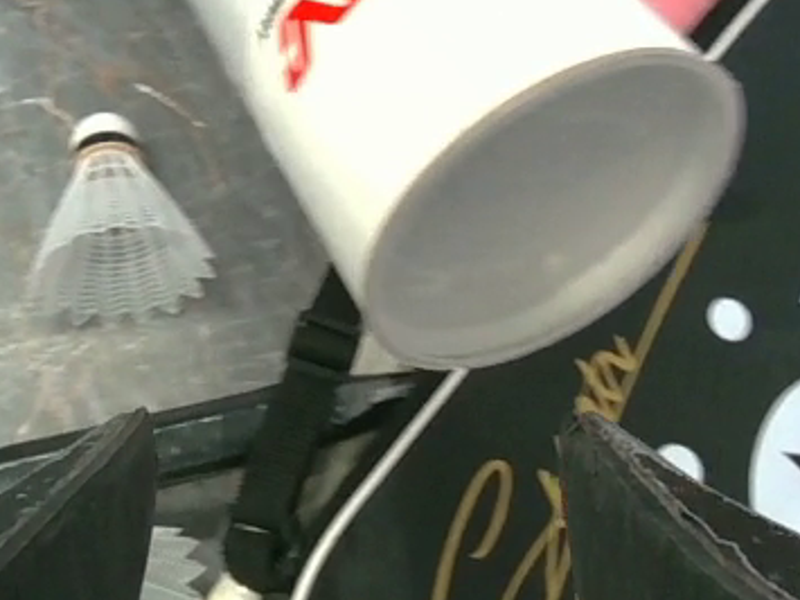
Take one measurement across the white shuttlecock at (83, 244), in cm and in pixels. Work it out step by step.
Real span: about 5.7 cm
Endpoints: (32, 277), (167, 191)
Span in pixels = sqrt((167 - 32)^2 + (277 - 191)^2) = 160 px
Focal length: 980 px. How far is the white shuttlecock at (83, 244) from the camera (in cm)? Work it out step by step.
Depth = focal length * real span / span in pixels = 980 * 5.7 / 160 = 34.9 cm
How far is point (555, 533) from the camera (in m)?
0.325
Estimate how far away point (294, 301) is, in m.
0.391
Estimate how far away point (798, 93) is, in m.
0.390
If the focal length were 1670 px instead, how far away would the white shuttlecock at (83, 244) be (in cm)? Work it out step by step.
Depth = focal length * real span / span in pixels = 1670 * 5.7 / 160 = 59.5 cm
